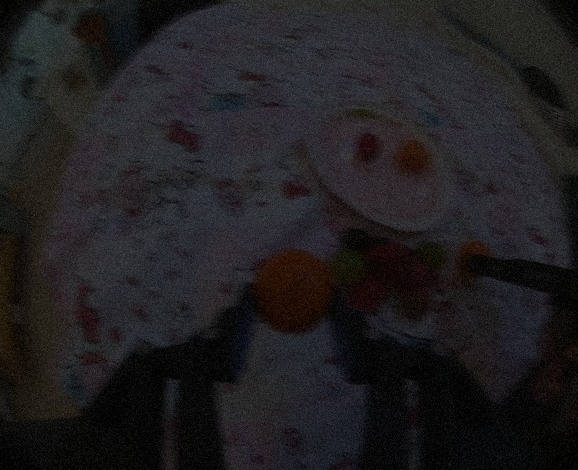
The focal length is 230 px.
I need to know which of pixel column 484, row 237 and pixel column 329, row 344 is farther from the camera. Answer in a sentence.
The farther one is pixel column 484, row 237.
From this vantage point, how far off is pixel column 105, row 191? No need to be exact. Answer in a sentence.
It's roughly 18 cm from the lens.
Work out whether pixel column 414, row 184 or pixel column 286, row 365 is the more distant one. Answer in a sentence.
Pixel column 414, row 184 is deeper.
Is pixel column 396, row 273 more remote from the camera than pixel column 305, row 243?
No.
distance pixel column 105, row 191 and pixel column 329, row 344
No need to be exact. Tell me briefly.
Close to 27 cm.
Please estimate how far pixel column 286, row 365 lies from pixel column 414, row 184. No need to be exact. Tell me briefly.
Just about 25 cm.
